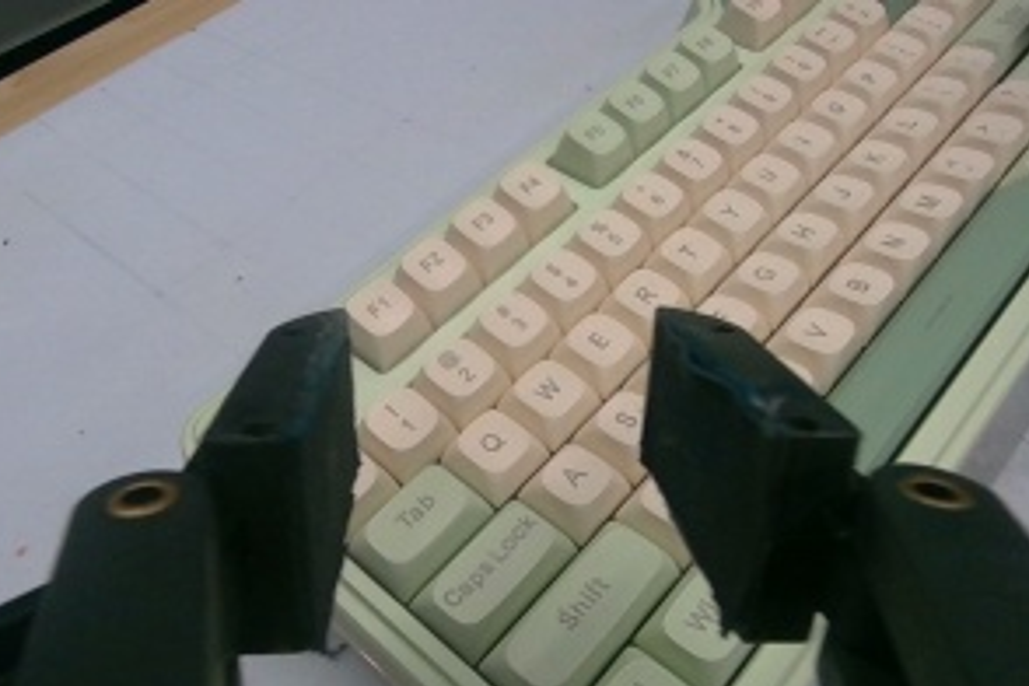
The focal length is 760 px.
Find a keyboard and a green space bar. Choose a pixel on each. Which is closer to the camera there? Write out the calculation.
Keyboard: at (855, 176), depth ≈ 20.8 cm
Green space bar: at (918, 351), depth ≈ 17.0 cm
Depths: 17.0 < 20.8
Closer to the camera: green space bar
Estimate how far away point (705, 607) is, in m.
0.142
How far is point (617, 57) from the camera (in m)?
0.309
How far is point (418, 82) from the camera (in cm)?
31.7
